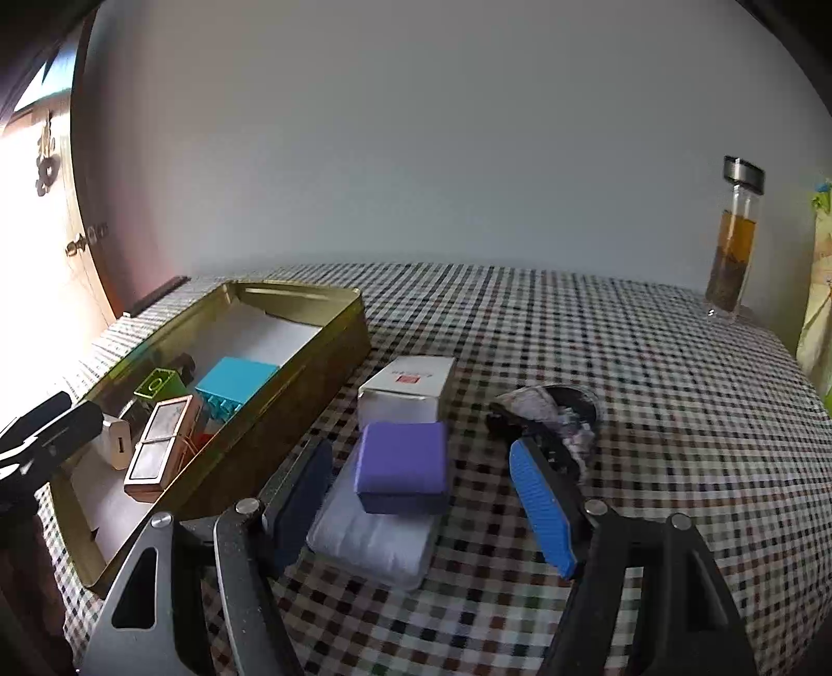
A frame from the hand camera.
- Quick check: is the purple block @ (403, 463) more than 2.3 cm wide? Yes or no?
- Yes
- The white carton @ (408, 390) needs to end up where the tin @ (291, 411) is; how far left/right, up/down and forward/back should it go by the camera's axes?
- Left by 7.3 cm, down by 1.7 cm, forward by 2.9 cm
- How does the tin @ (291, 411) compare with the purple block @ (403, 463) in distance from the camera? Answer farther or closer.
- Farther
